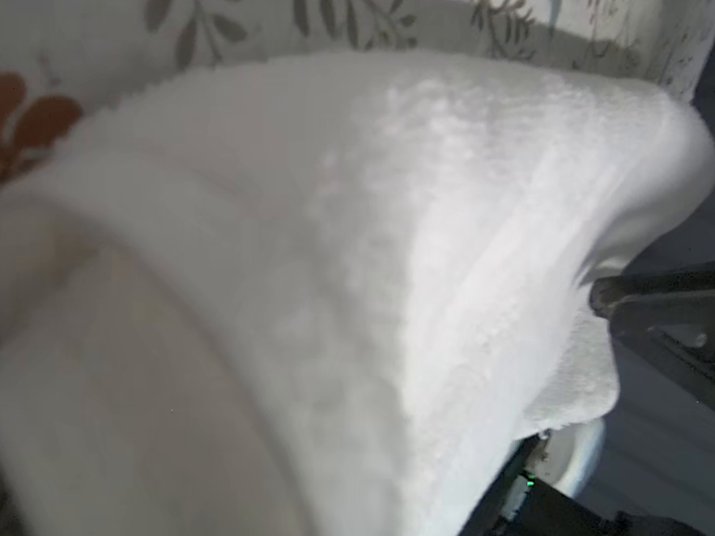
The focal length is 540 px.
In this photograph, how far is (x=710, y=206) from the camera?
68.1 centimetres

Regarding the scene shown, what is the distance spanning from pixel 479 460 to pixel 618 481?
0.622 m

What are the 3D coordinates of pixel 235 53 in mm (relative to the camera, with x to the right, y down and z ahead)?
(-17, -28, 73)

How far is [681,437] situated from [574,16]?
0.668m

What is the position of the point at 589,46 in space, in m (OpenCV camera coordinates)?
(0.083, -0.079, 0.230)

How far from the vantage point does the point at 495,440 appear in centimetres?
27.1

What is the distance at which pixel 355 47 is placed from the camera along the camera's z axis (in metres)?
0.097

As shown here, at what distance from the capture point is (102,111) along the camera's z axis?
5.8 cm

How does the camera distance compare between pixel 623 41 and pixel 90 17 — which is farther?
pixel 623 41

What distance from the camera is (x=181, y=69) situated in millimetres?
66

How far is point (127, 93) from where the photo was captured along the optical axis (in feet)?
0.196

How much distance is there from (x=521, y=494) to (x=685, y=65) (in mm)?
330

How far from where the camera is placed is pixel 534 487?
0.501 meters

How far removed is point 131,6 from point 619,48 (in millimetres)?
269

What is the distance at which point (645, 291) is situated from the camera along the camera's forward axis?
307 mm
